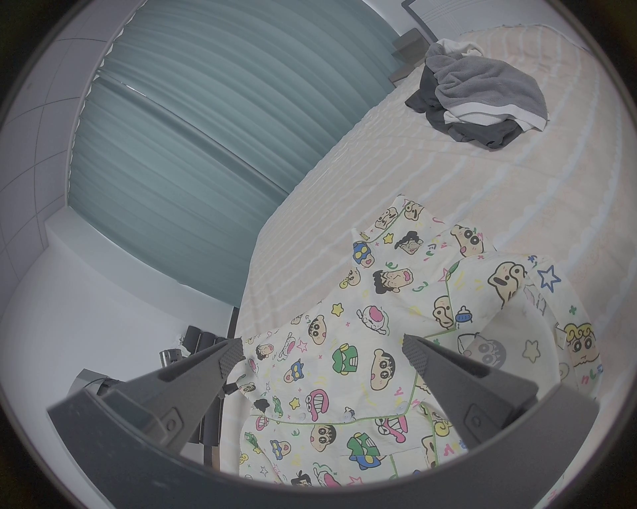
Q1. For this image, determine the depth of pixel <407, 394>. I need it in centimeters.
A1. 14.1 cm

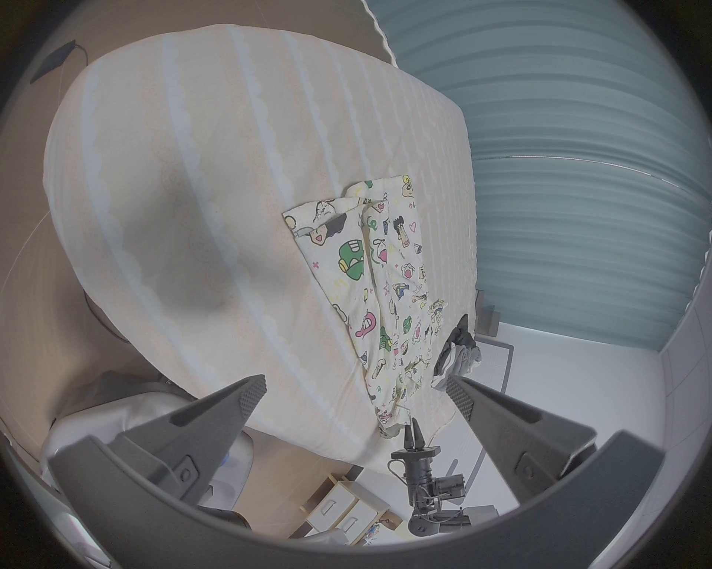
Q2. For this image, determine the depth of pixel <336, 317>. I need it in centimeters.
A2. 25.2 cm

